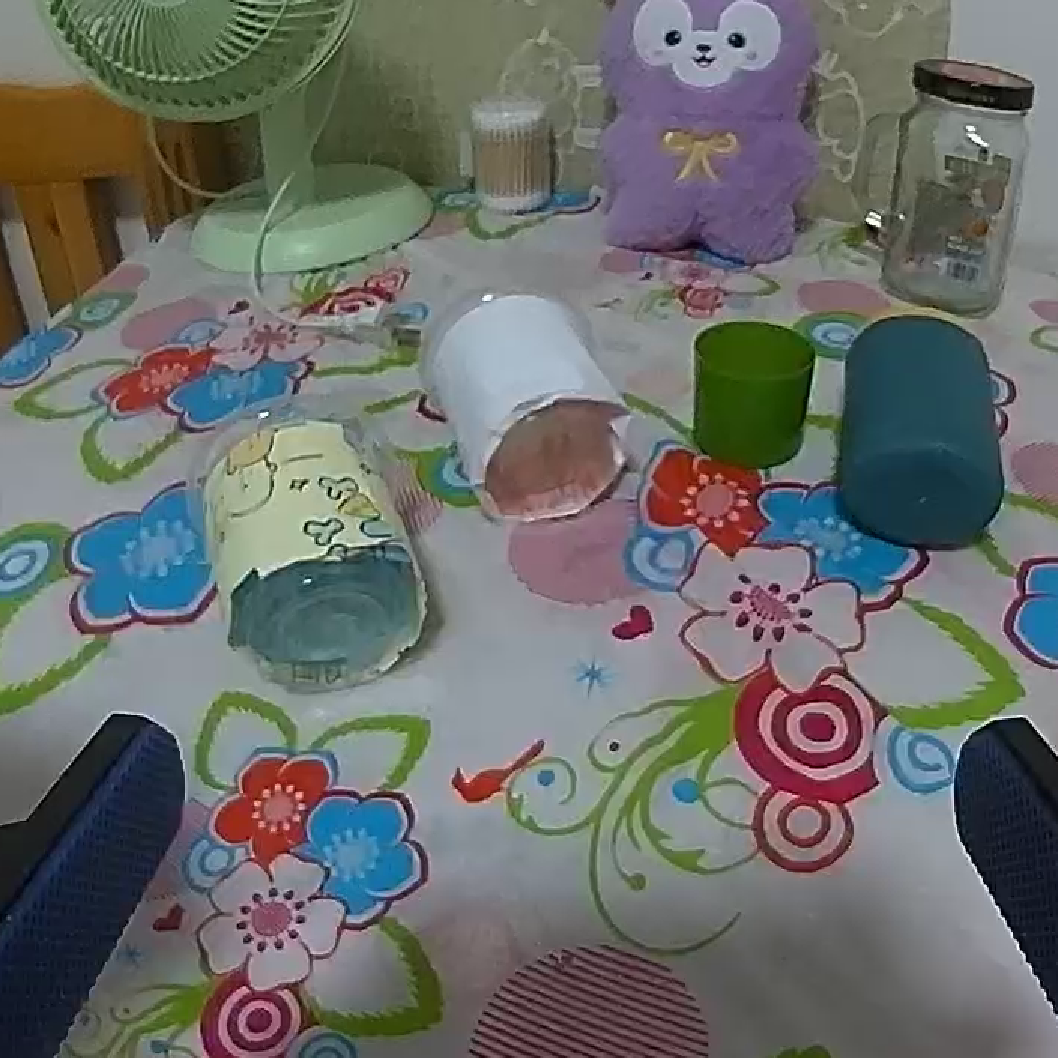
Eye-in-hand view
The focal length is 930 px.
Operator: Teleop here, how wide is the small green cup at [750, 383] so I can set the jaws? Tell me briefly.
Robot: Best guess: 0.048 metres.
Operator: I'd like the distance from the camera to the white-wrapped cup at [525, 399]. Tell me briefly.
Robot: About 0.328 metres from the camera.
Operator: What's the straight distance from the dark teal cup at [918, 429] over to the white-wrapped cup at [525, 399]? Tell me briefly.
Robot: 0.144 metres or so.
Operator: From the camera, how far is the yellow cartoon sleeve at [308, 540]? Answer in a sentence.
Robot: I'd estimate 0.258 metres.
